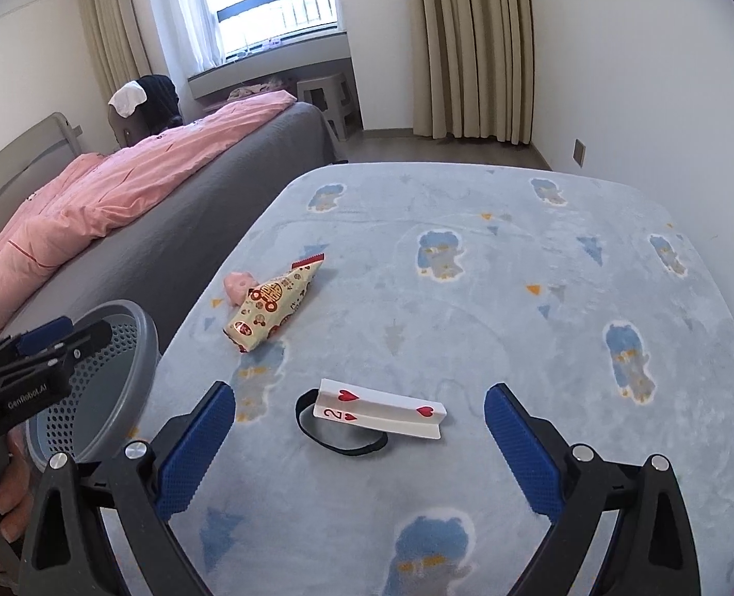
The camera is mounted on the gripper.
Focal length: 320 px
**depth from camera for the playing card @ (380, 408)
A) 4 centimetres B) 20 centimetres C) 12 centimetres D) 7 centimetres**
B) 20 centimetres

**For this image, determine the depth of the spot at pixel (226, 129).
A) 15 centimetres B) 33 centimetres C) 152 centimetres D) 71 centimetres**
D) 71 centimetres

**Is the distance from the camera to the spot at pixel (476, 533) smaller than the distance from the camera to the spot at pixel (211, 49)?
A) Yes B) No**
A) Yes

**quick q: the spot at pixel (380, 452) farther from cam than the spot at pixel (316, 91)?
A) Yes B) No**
B) No

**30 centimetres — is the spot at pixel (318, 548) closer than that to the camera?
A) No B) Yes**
B) Yes

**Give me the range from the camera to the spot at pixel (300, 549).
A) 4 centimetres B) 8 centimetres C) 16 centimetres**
C) 16 centimetres

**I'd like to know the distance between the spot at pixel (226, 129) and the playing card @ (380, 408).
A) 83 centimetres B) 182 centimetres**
A) 83 centimetres

